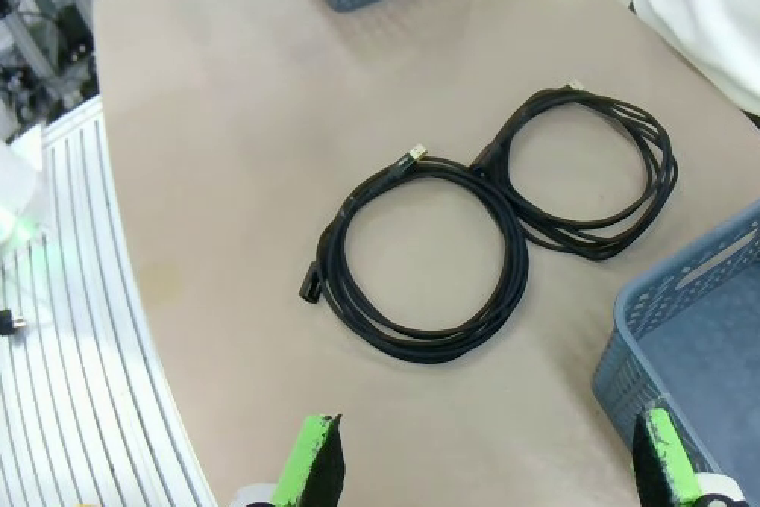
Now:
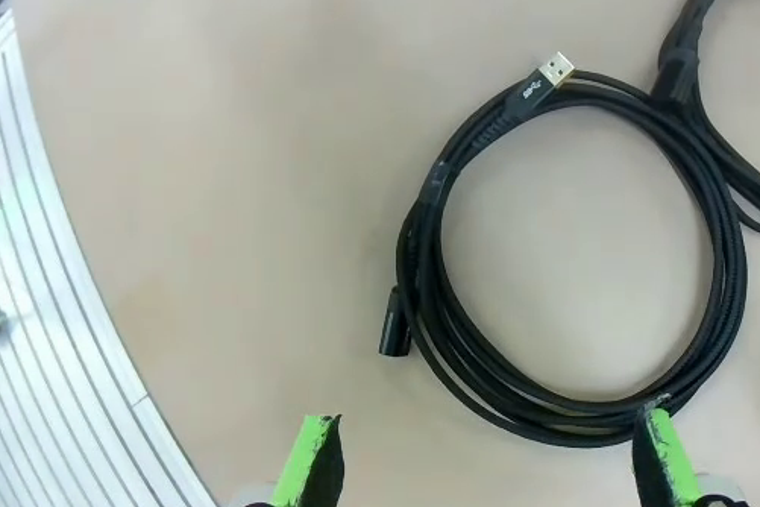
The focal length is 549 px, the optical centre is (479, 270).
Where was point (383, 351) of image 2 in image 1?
[301, 294]
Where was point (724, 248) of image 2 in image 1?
[513, 249]
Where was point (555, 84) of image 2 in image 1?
[415, 158]
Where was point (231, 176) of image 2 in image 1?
[233, 206]
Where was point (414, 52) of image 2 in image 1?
[347, 150]
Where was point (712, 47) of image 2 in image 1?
[521, 148]
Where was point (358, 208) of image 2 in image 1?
[303, 226]
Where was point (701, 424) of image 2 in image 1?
[502, 360]
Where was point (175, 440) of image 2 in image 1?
[158, 357]
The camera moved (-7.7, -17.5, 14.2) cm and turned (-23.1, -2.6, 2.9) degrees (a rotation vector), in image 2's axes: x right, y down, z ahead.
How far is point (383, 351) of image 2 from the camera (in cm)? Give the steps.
In image 1: (301, 294)
Lens distortion: small
Without the rotation = (301, 294) rotated by (23.1, 2.6, -2.9) degrees = (314, 74)
Disparity in y = 74 − 351 = -277 px
Pixels from centre = 74 − 270 = -196 px
Depth = (focal length × move down − pixels from centre × move ahead) ÷ disparity = (549 × (-17.5) − (-196) × 14.2) ÷ (-277) = (-9607.5 − (-2783.2)) ÷ (-277) = -6824.3 ÷ (-277) = 24.6 cm
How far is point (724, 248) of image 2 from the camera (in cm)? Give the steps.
In image 1: (513, 249)
Lens distortion: too large to triangulate
Depth by eye ≈ 24.5 cm
